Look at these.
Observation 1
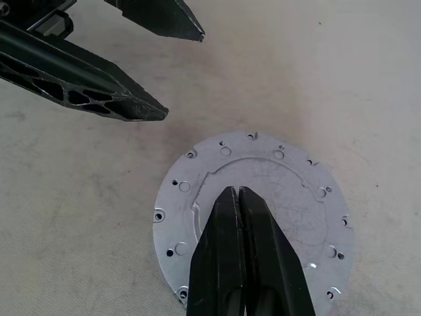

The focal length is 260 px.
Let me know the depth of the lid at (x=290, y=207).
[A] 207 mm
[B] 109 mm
B
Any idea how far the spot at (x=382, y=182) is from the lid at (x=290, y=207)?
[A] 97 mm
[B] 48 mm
A
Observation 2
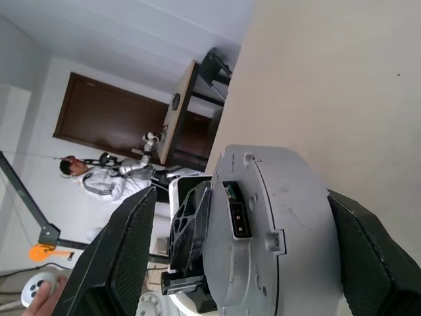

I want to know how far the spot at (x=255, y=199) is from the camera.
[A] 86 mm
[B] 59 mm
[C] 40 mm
A
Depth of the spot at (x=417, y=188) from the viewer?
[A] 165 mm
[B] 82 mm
A
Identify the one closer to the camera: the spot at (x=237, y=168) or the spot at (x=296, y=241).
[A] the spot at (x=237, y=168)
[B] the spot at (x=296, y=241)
B
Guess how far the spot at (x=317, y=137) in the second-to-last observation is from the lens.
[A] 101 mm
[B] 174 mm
B
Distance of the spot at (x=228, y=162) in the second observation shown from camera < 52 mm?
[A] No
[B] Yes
A
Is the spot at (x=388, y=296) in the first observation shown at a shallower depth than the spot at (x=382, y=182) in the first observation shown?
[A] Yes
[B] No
A
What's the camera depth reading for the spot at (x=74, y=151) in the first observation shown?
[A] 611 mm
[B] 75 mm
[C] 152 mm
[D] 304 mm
C
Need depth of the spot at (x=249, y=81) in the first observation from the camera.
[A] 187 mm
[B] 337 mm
A
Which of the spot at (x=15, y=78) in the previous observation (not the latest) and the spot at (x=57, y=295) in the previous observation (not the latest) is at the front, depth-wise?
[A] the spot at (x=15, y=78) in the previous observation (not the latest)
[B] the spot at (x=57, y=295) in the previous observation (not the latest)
A
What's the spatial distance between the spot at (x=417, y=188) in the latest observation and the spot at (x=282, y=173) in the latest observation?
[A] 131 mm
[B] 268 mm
A
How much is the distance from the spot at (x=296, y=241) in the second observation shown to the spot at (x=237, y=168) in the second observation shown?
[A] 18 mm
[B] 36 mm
B
